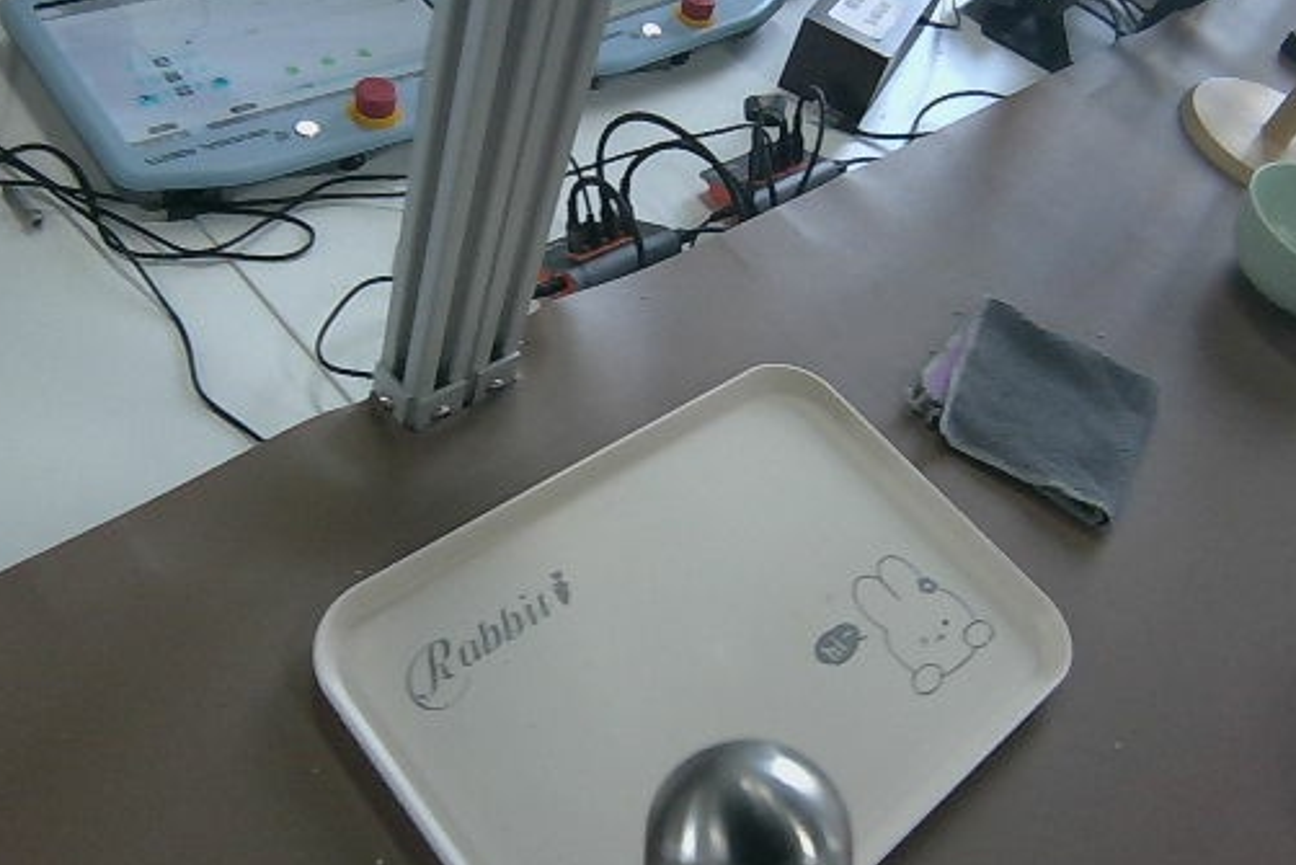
(1) Is the grey cloth located at (1026, 398) more than 0.061 m in width?
Solution: yes
(2) Which way must the grey cloth located at (1026, 398) move to be centred horizontally in the photo, right or left?
Solution: left
